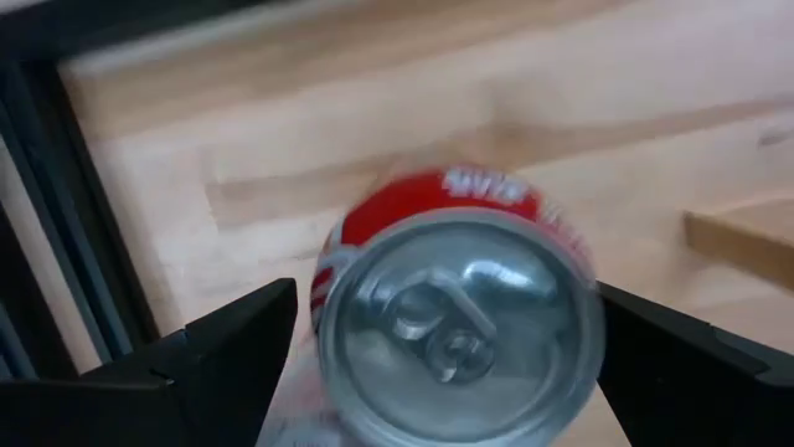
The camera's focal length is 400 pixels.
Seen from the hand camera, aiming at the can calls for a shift up.
